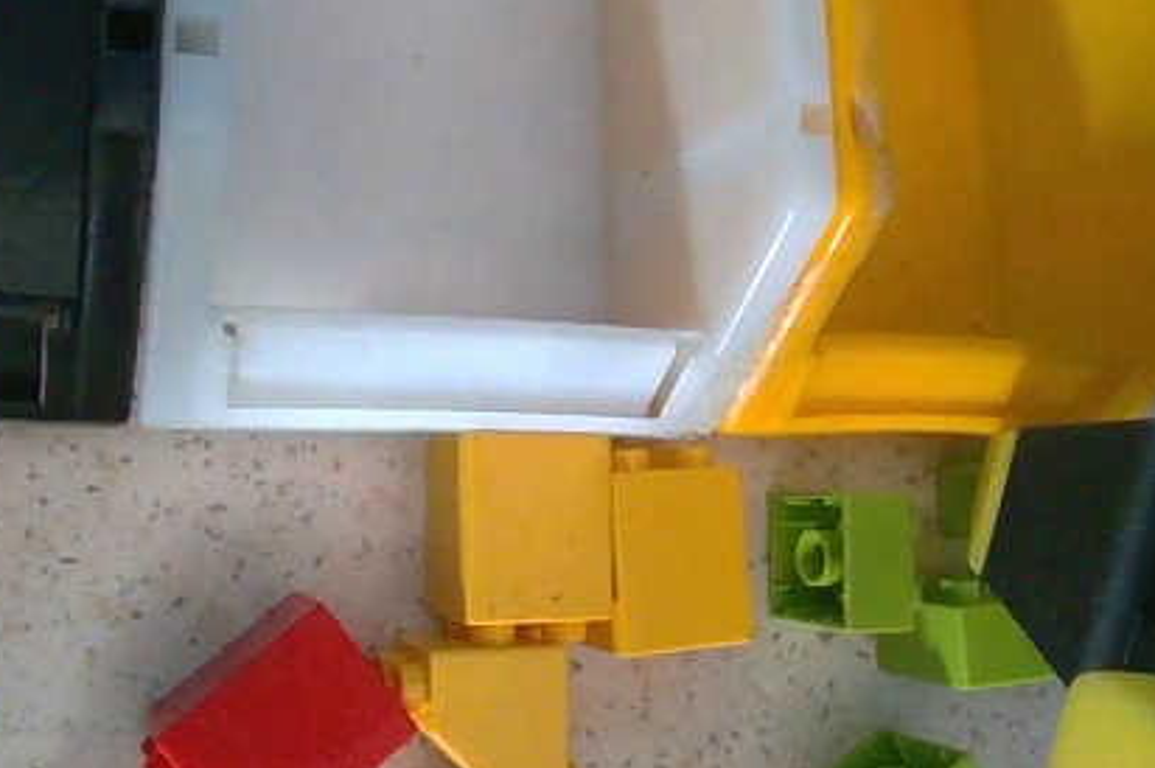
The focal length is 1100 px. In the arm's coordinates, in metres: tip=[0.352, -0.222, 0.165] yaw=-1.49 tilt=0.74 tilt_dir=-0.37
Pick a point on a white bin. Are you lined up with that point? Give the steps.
White bin: pixel (500, 102)
Spot straight below the gripper: (261, 611)
Error right in the picture ≈ 0.054 m
Error up in the picture ≈ 0.118 m
Picture right, in the arm's axes = (cos(yaw), sin(yaw)) = (cos(-1.49), sin(-1.49)) = (0.081, -0.997)
Picture up, in the arm's axes = (-sin(yaw), cos(yaw)) = (0.997, 0.081)
Move = error right × picture right + error up × picture up = 0.054 × (0.081, -0.997) + 0.118 × (0.997, 0.081) = (0.122, -0.044) m
Goal = tip + move = (0.352, -0.222) + (0.122, -0.044) = (0.474, -0.266) m
Length of the move = √(0.122² + (-0.044)²) = 0.130 m
Lined up (within 0.02 m)? 0.130 ≥ 0.02, so no
